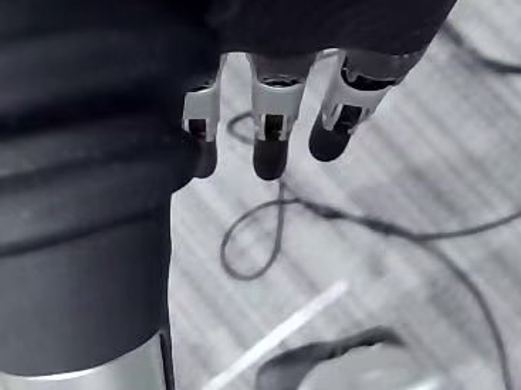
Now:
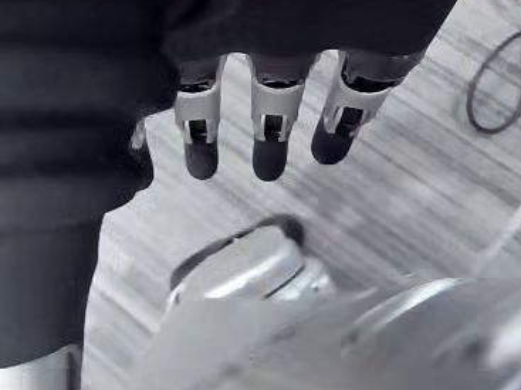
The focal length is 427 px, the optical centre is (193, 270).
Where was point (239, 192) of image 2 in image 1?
hidden
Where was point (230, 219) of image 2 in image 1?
hidden
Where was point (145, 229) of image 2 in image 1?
out of view
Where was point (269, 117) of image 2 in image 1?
on the gripper
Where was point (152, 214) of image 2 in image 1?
out of view
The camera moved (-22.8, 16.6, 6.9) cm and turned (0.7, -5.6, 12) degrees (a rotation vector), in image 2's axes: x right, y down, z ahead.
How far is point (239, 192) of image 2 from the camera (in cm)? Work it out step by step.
In image 1: hidden, so can't triangulate
Depth ~ 58.7 cm
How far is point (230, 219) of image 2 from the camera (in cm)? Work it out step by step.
In image 1: hidden, so can't triangulate
Depth ~ 58.9 cm
